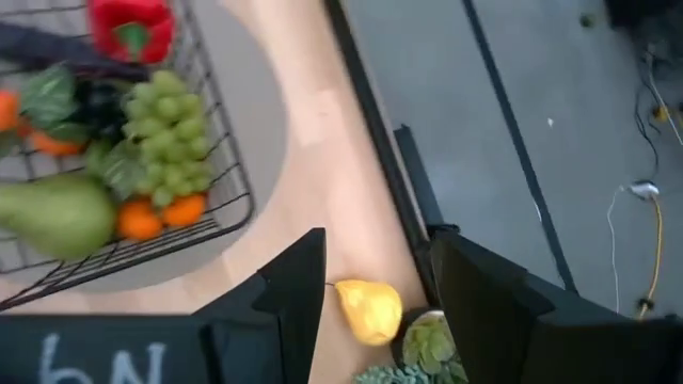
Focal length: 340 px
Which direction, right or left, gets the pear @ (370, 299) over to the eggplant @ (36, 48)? left
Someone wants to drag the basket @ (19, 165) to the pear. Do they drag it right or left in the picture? right
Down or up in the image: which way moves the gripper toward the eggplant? up
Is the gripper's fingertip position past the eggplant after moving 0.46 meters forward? yes
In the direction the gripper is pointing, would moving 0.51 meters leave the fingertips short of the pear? no
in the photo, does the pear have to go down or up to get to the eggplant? up
